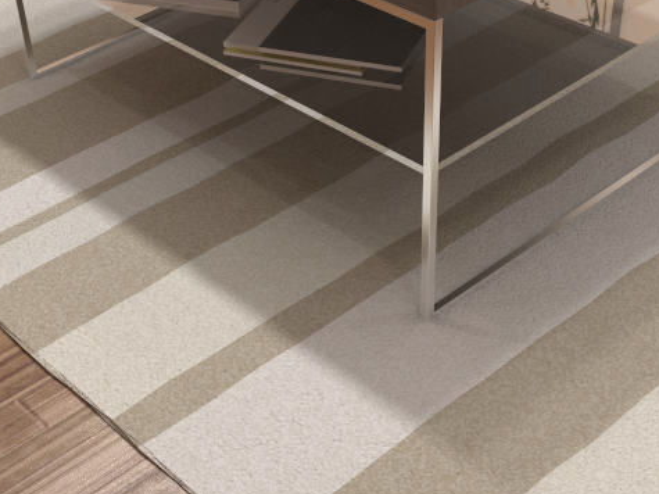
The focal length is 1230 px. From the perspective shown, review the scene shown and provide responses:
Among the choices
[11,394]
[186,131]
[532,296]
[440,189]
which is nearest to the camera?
[11,394]

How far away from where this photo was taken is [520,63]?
6.41 ft

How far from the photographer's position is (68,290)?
6.39 ft

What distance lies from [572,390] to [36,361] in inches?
31.0

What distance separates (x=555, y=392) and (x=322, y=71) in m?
0.62

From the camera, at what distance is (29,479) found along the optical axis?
1.64m

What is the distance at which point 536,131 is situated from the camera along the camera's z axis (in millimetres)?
2287

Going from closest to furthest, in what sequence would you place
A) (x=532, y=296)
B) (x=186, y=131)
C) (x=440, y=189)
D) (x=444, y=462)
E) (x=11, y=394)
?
(x=444, y=462) → (x=11, y=394) → (x=532, y=296) → (x=440, y=189) → (x=186, y=131)

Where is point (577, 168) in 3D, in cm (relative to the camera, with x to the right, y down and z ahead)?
(43, -14, 218)

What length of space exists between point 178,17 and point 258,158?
0.29m

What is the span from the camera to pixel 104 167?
2.24 m

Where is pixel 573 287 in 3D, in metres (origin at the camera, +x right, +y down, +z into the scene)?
(0.38, 0.06, 1.92)

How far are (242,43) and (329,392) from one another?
2.03 feet

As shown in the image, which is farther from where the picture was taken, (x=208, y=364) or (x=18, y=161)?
(x=18, y=161)

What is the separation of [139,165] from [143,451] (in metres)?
0.72

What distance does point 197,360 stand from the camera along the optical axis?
181 cm

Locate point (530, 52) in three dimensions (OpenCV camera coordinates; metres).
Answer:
(0.32, -0.31, 1.98)

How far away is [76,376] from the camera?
179cm

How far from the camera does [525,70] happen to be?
1.93m

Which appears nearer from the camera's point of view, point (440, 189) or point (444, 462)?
point (444, 462)

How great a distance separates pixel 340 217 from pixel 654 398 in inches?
24.5

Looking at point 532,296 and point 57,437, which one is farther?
point 532,296

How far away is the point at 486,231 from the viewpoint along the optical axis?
80.4 inches
